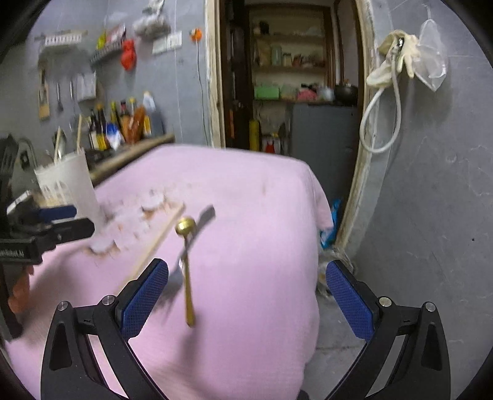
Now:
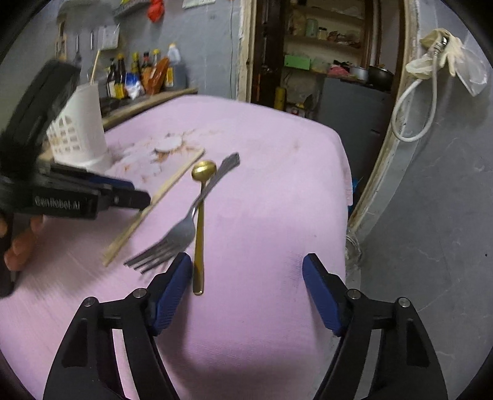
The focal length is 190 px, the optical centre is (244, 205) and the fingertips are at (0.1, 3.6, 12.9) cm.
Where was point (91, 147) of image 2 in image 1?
[86, 207]
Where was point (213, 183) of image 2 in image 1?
[194, 236]
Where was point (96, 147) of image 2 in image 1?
[90, 207]
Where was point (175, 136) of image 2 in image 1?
[158, 192]
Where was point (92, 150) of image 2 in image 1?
[87, 209]
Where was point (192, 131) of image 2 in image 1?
[172, 186]
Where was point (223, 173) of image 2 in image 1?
[202, 226]
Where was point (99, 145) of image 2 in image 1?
[92, 205]
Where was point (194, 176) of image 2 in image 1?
[177, 231]
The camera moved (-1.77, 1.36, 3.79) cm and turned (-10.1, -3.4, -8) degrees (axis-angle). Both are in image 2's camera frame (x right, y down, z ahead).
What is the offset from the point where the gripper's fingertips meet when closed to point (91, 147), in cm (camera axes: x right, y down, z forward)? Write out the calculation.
Same point in image 1: (86, 207)
Lens distortion: too large to triangulate
Depth ≈ 18.9 cm
Right of the camera ≈ -21.1 cm
Down from the camera ≈ -8.0 cm
Offset = (right, down, depth) - fingertips = (-21.1, -8.0, 18.9) - (0.1, 3.6, 12.9) = (-21.2, -11.6, 6.0) cm
Would closing now pinch that exact spot? no
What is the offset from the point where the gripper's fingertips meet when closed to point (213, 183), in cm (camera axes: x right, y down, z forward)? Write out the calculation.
Same point in image 1: (194, 236)
Lens distortion: too large to triangulate
Depth ≈ 19.3 cm
Right of the camera = (x - centre x) · depth / focal length = (213 - 244) · 19.3 / 190 = -3.1 cm
Down from the camera = (y - centre y) · depth / focal length = (183 - 205) · 19.3 / 190 = -2.2 cm
Offset = (right, down, depth) - fingertips = (-3.1, -2.2, 19.3) - (0.1, 3.6, 12.9) = (-3.2, -5.8, 6.4) cm
Would closing now pinch that exact spot? no
